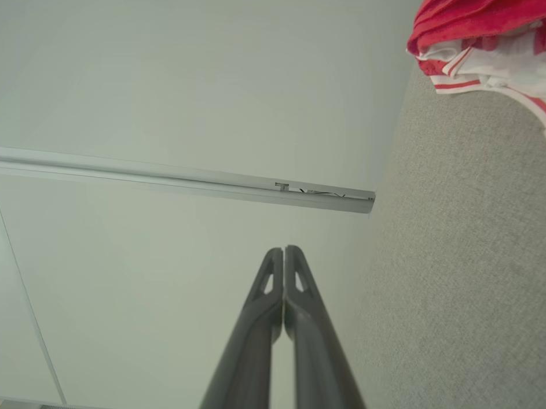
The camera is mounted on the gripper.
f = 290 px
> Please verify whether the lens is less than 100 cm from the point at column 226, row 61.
Yes
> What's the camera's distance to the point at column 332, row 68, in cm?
64.9 cm.
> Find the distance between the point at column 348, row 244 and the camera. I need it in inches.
Looks like 32.0 in.
